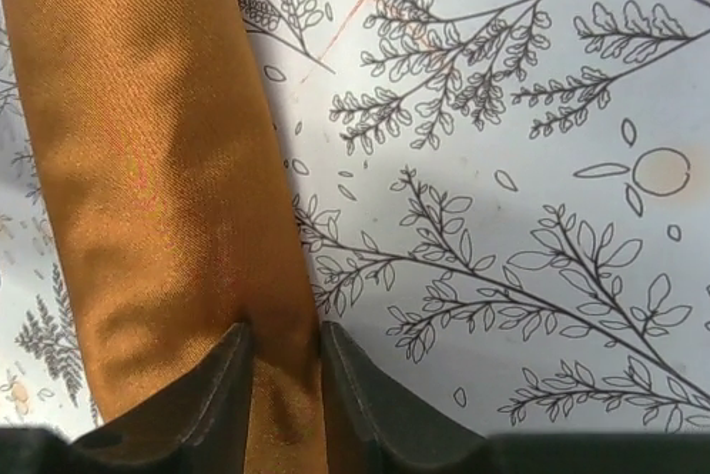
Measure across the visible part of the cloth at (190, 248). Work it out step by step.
Physical size ≈ 6.4 cm
Edge pixels: (66, 277), (294, 225)
Size in pixels = √((294 - 66)² + (277 - 225)²) = 234 px
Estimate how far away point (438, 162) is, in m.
0.12
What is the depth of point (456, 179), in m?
0.12
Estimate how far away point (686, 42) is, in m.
0.10
